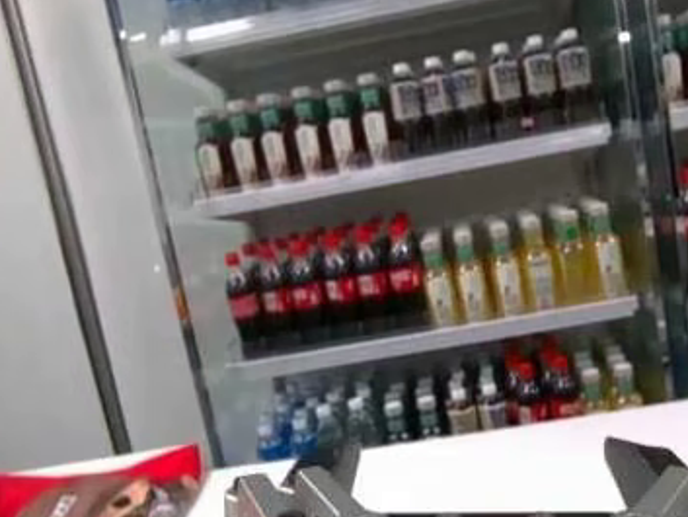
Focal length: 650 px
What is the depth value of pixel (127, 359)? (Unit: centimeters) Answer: ~216.1 centimeters
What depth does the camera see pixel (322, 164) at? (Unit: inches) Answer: ~55.6 inches
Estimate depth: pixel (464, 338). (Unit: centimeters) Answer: ~130.8 centimeters
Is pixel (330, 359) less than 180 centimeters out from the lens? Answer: Yes
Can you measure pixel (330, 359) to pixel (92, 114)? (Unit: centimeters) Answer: ~120.5 centimeters
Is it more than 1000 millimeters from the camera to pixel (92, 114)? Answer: Yes
